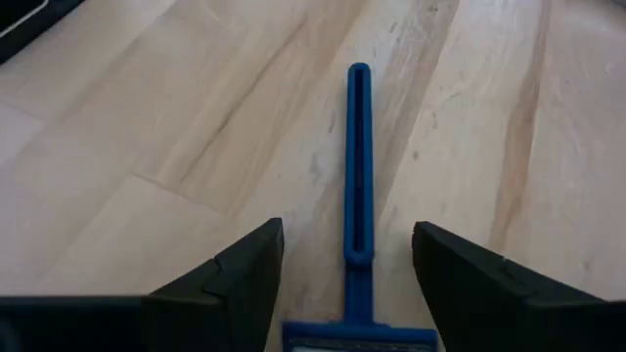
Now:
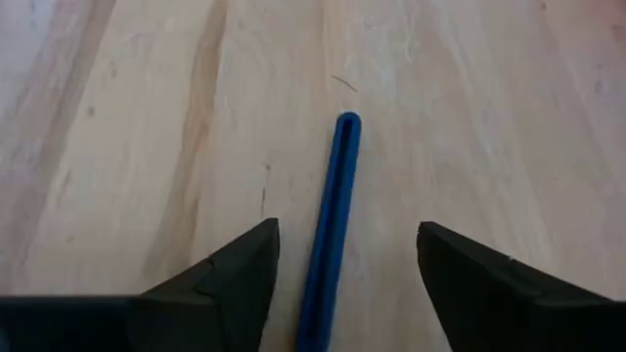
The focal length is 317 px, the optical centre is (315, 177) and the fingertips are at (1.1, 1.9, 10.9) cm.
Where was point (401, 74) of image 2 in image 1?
out of view
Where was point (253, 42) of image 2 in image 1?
[567, 122]
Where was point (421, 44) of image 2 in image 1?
out of view
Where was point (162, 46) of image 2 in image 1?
[478, 108]
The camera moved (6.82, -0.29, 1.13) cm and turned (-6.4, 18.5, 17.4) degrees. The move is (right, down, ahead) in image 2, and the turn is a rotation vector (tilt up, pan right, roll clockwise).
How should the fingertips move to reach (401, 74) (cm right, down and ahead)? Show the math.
Match in image 1: out of view, so can't triangulate
Depth by eye ≈ 13.8 cm
Right of the camera = (x - centre x) * depth / focal length = (401 - 315) * 13.8 / 317 = 3.7 cm
Down from the camera = (y - centre y) * depth / focal length = (74 - 177) * 13.8 / 317 = -4.5 cm
Offset = (right, down, depth) - fingertips = (3.7, -4.5, 13.8) - (1.1, 1.9, 10.9) = (2.6, -6.4, 2.9) cm
Between the fingers? no
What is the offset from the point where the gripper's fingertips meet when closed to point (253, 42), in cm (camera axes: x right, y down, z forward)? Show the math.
Match in image 1: (567, 122)
Lens distortion: small
Without the rotation = (567, 122) rotated by (6.4, -18.5, -17.4) degrees = (409, 47)
Parallax in x = 409 - 253 = 156 px
Pixels from centre = 409 - 315 = 94 px
Depth = (focal length * move right - pixels from centre * move ahead) / parallax = (317 * 6.82 - 94 * 1.13) / 156 = (2161.94 - 106.22) / 156 = 2055.72 / 156 = 13.2 cm
Right of the camera = (x - centre x) * depth / focal length = (253 - 315) * 13.2 / 317 = -2.6 cm
Down from the camera = (y - centre y) * depth / focal length = (42 - 177) * 13.2 / 317 = -5.6 cm
Offset = (right, down, depth) - fingertips = (-2.6, -5.6, 13.2) - (1.1, 1.9, 10.9) = (-3.7, -7.5, 2.3) cm
Between the fingers? no
